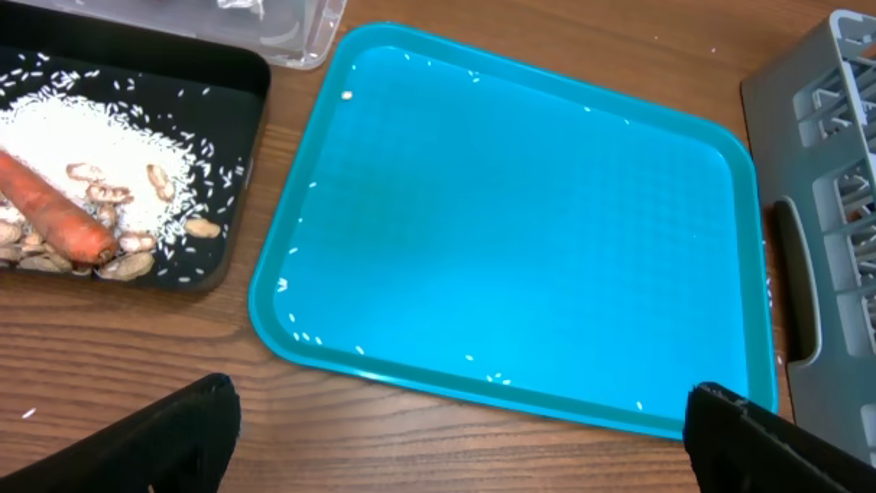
- For the orange carrot stick, what's the left/right correction for the gripper, in cm?
- Something like 23.2 centimetres left.
- Robot, is the black tray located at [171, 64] under 60 centimetres from your finger tips?
- yep
- Determine the axial distance between the fingertips and the orange carrot stick. Measure in cm.
- 17.9 centimetres from the fingertips.
